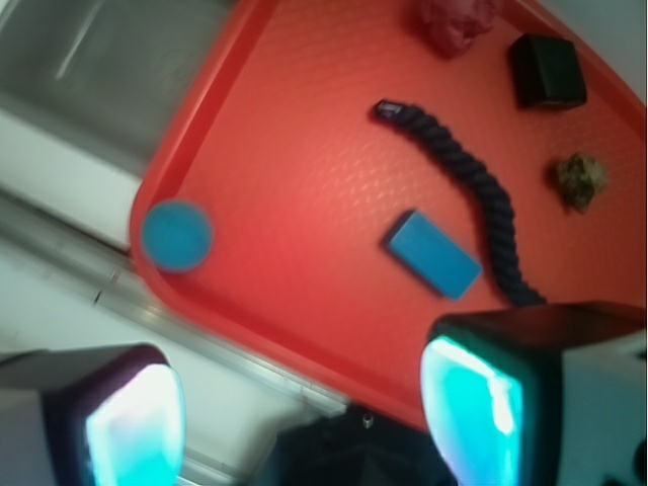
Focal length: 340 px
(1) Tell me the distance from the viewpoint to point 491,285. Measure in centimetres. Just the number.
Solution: 23
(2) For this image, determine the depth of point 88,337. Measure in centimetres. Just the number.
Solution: 22
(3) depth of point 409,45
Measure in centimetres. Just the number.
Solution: 22
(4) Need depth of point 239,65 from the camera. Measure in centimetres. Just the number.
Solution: 22
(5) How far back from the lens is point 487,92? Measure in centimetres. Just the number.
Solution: 23
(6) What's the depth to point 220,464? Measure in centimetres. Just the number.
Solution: 23
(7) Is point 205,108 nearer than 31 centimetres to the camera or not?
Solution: Yep.
